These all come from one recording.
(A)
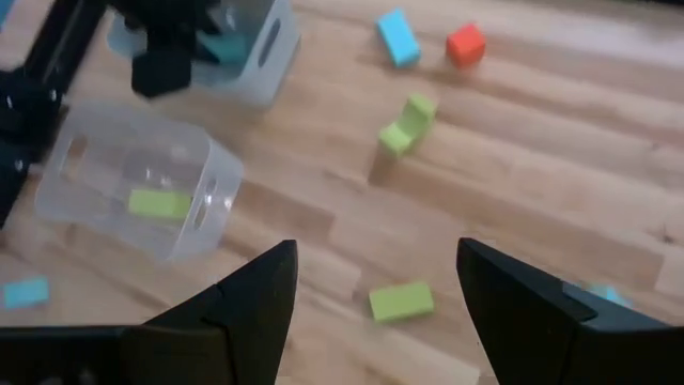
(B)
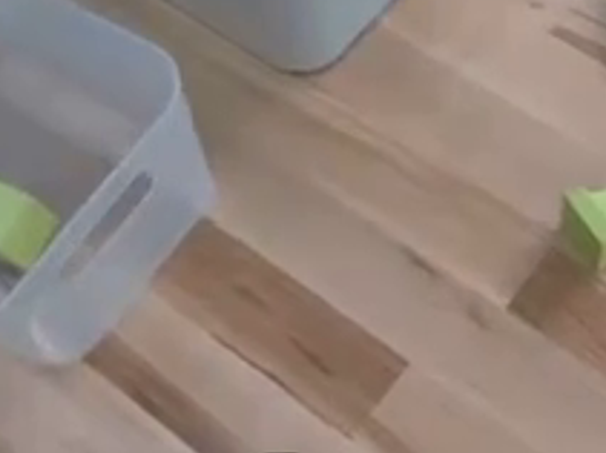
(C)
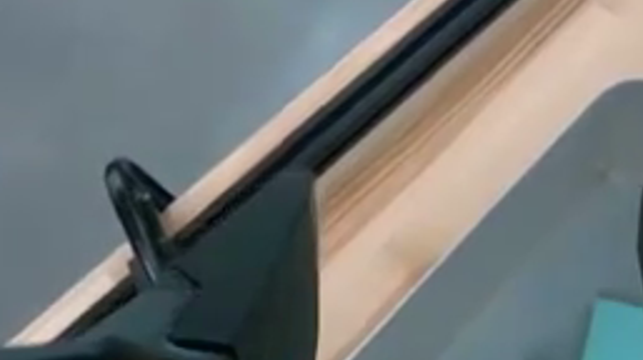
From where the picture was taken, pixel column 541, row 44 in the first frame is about 0.374 meters away.
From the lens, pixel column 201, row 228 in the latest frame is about 0.420 meters away.
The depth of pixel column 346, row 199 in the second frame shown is 0.453 meters.
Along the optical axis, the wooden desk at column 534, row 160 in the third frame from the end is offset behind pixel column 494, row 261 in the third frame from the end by 0.269 meters.
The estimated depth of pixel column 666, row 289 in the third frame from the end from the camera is 0.315 meters.
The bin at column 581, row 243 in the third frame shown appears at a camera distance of 0.377 meters.
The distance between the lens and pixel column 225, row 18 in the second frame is 0.480 meters.
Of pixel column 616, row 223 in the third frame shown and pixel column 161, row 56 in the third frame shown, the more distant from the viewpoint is pixel column 161, row 56 in the third frame shown.
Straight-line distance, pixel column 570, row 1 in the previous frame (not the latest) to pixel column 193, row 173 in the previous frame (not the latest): 0.211 meters.
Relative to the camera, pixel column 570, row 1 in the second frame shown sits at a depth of 0.478 meters.
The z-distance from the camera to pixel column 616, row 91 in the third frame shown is 0.322 meters.
